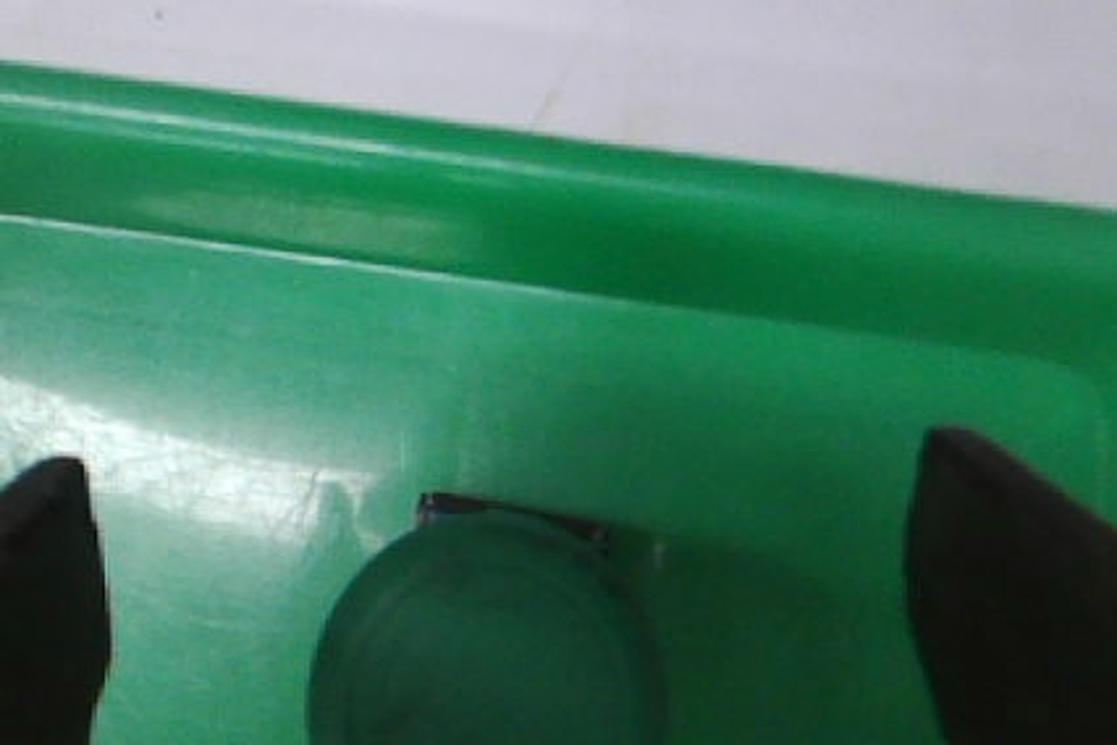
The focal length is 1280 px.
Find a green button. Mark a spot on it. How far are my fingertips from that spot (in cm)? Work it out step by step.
Where the fingertips would meet: pixel (520, 541), depth ≈ 11.7 cm
Green button: pixel (489, 706), depth ≈ 13.0 cm
Ahead = object depth − fingertip depth = 13.0 − 11.7 = 1.3 cm
Right of the fingertips ≈ -0.3 cm
Down from the fingertips ≈ 2.0 cm
Distance = √(ahead² + right² + down²) = √(1.3² + (-0.3)² + 2.0²) = 2.4 cm
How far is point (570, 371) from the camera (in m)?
0.217
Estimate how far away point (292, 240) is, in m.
0.215
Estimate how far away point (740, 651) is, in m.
0.208
